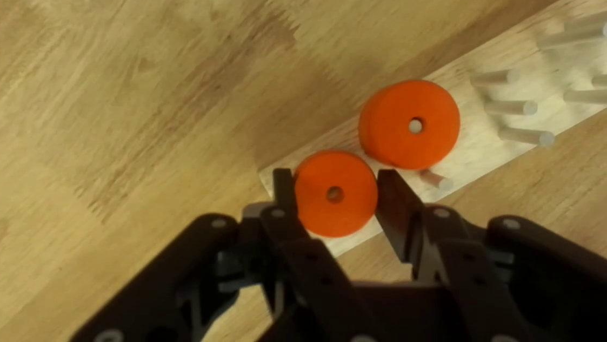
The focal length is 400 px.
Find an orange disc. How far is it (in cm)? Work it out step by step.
Position in the image: (337, 193)
Edges: (330, 150), (343, 236)
Apparent size = √((343 - 330)² + (236 - 150)²) = 87 px
Actual size ≈ 3.5 cm
Depth = focal length · actual size / apparent size = 400 · 3.5 / 87 = 16.1 cm
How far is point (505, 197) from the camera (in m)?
0.197
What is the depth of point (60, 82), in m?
0.189
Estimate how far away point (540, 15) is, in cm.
18.5
